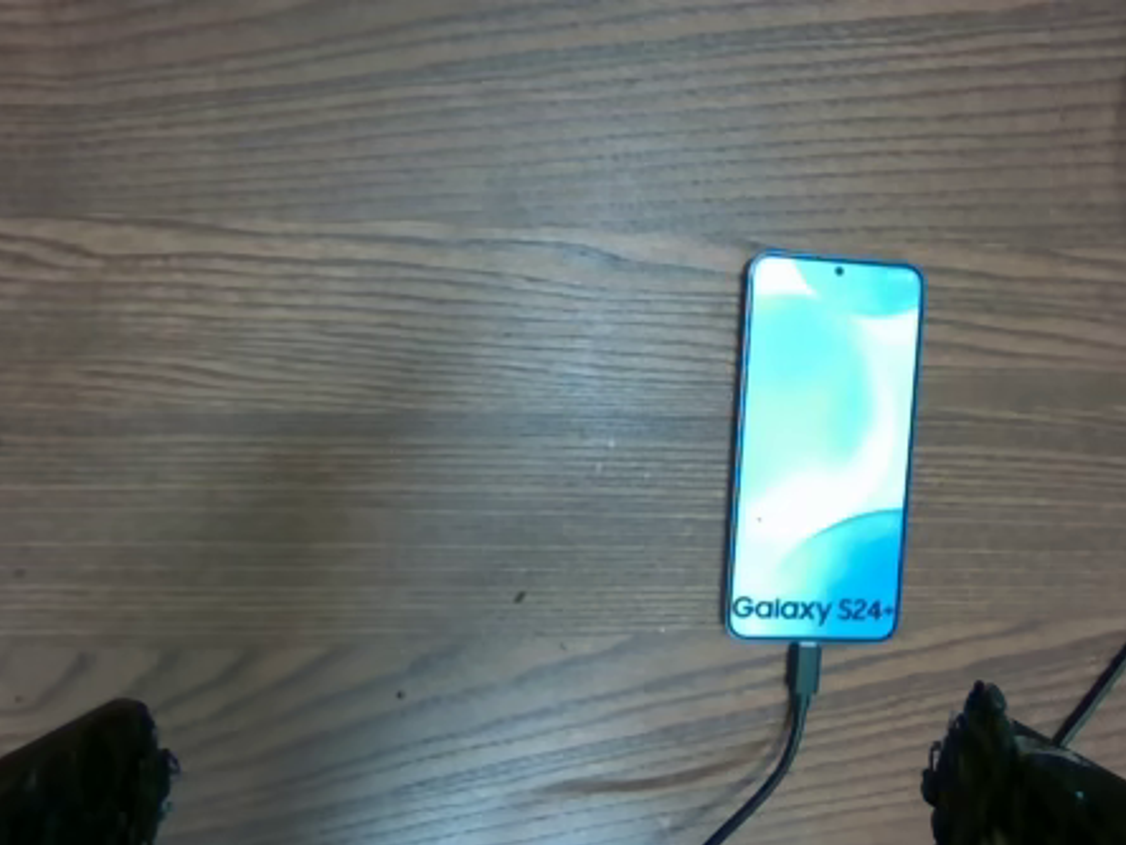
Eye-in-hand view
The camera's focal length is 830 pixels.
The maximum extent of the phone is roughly sixteen centimetres.
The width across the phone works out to seven centimetres.
